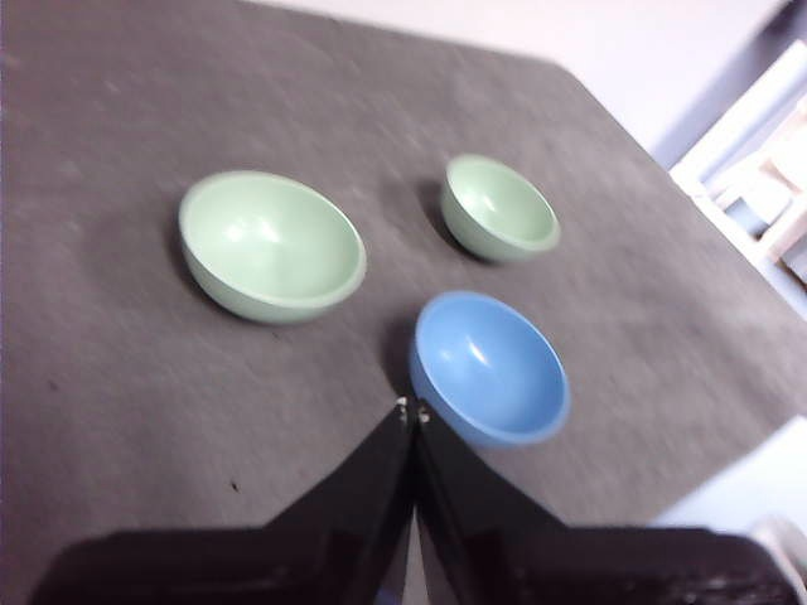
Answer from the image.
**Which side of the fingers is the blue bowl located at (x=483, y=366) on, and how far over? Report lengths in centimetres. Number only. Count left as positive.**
-6.3

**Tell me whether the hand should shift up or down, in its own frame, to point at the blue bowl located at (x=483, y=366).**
down

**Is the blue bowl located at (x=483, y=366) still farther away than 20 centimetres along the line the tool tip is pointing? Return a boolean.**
true

